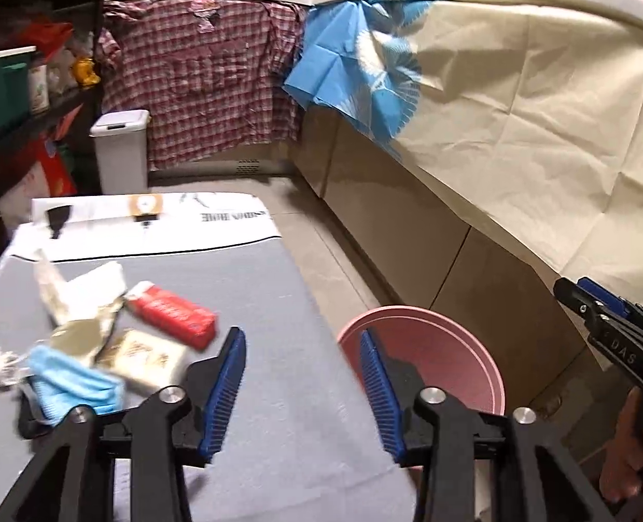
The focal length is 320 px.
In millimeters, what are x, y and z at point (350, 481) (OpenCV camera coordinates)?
(26, 180, 215)

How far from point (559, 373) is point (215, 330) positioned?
48.8 cm

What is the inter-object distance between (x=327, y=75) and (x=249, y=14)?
1.532 feet

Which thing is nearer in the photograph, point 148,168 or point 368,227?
point 368,227

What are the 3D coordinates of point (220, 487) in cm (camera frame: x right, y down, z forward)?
(-7.7, 18.0, 19.7)

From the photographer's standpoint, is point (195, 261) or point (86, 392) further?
point (195, 261)

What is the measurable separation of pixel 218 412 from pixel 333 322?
28.92 inches

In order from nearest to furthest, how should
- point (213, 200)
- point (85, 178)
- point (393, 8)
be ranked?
point (213, 200) → point (393, 8) → point (85, 178)

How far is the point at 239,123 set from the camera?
115.6 cm

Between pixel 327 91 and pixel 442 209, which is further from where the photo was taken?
pixel 327 91

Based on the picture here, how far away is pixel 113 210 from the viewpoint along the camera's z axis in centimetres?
42.3

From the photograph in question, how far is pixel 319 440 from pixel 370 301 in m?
0.66

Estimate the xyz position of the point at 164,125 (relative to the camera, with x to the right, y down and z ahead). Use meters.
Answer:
(-0.593, -0.516, 1.033)

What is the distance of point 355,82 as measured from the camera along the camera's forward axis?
0.71 meters

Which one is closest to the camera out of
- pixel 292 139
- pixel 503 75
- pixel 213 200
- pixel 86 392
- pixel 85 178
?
pixel 86 392

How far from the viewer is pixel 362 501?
0.661 feet

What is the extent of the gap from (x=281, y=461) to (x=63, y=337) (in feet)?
0.75

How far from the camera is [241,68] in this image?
1021 millimetres

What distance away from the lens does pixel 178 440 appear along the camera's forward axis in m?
0.06

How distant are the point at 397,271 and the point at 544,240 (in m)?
0.45

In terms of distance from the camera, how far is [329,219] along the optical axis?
1.20 metres

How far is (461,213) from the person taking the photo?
1.550 ft

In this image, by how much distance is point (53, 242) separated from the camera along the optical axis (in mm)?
363
